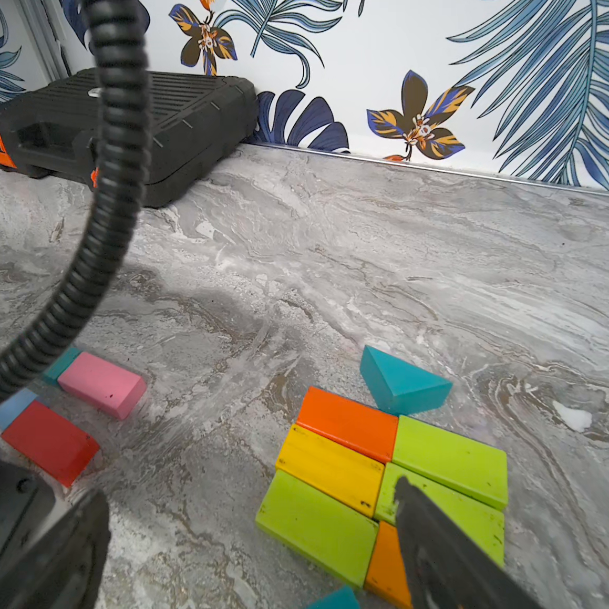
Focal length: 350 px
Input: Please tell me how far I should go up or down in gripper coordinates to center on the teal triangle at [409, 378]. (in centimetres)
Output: down: 5.4 cm
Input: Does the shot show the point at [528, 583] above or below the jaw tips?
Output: below
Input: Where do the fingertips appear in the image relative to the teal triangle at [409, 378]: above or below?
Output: below
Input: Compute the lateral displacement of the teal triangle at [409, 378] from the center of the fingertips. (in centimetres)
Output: right: 9.9 cm
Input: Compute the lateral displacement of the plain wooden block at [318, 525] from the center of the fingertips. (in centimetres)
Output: right: 3.3 cm
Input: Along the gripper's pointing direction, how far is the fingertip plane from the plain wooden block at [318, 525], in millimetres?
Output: 59 mm
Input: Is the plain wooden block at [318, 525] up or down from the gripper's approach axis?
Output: down
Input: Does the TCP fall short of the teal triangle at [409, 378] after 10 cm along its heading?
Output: yes
